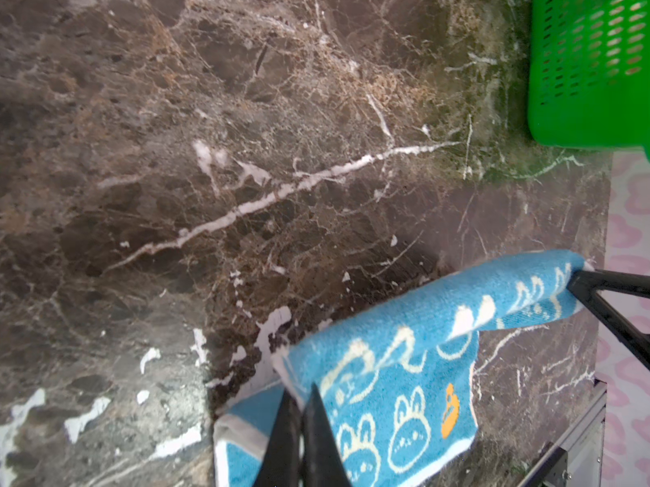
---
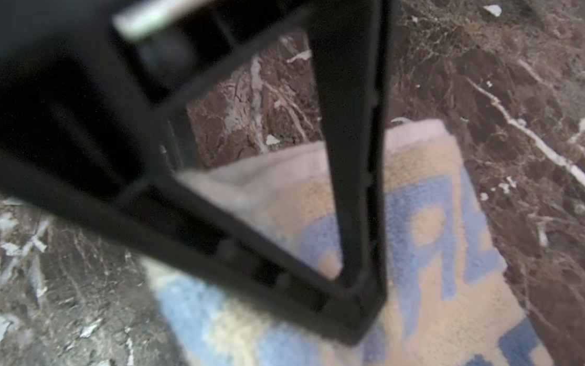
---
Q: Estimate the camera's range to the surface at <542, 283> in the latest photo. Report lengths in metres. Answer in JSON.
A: {"answer_m": 0.148}
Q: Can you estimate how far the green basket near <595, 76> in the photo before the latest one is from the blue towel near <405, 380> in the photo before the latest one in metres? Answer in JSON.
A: {"answer_m": 0.291}
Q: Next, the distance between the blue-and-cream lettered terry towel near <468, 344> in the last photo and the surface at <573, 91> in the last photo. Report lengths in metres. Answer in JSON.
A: {"answer_m": 0.154}
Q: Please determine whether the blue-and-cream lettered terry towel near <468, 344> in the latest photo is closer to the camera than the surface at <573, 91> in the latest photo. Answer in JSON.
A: {"answer": true}
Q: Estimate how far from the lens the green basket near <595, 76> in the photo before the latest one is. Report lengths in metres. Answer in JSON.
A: {"answer_m": 0.259}
